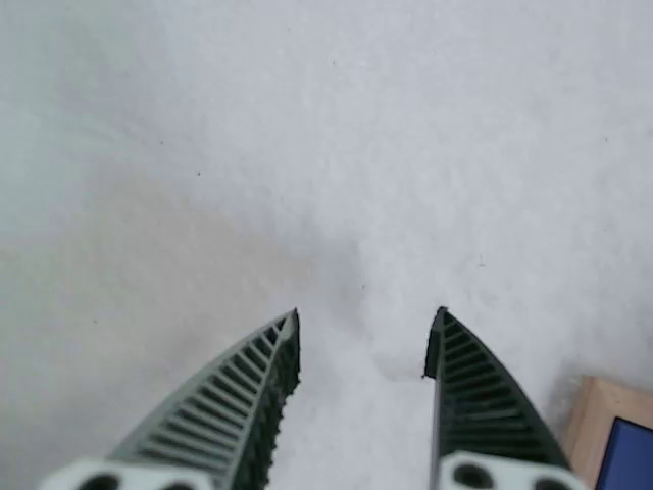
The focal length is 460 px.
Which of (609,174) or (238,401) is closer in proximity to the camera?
(238,401)

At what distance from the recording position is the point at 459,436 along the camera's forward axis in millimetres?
84

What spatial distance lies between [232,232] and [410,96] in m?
0.07

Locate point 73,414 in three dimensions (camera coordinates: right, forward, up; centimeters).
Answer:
(-7.6, 14.6, -5.5)

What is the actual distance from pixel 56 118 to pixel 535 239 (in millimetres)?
162

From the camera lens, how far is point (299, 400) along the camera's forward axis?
0.15m

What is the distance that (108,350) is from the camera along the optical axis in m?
0.15

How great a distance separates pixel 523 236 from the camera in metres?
0.15

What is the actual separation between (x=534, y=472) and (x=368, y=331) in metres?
0.08

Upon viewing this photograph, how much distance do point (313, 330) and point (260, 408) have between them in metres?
0.05

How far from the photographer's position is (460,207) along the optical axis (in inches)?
5.98

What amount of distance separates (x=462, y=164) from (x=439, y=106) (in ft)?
0.07

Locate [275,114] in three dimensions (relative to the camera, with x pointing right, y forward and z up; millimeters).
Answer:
(-13, 154, 41)

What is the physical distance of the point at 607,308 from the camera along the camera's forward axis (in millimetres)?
149

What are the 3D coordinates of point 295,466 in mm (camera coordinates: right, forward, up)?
(-6, 144, -70)

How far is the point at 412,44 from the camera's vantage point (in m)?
0.16

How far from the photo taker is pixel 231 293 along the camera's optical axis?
0.15m

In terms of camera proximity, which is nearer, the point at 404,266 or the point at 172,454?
the point at 172,454

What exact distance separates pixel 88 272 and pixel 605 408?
0.536 feet

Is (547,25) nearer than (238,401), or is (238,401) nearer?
(238,401)

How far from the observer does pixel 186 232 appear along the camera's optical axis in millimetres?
151
